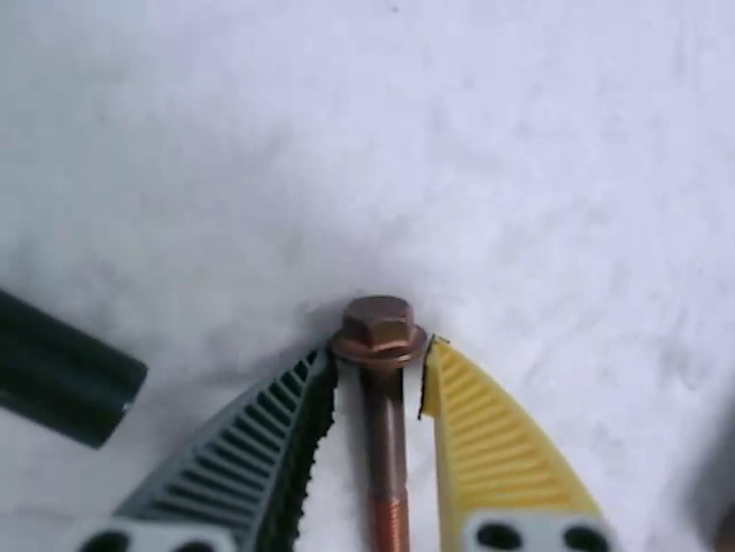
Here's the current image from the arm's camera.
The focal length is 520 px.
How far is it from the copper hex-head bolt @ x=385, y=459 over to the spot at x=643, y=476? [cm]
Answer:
about 7.7 centimetres
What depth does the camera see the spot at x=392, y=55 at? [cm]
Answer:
about 10.0 centimetres
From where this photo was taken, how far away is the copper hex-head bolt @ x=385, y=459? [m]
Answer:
about 0.115 metres
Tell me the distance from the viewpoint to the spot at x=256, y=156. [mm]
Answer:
about 99 millimetres
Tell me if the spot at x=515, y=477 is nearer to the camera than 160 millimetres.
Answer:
yes
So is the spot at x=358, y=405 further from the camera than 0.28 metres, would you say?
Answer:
no
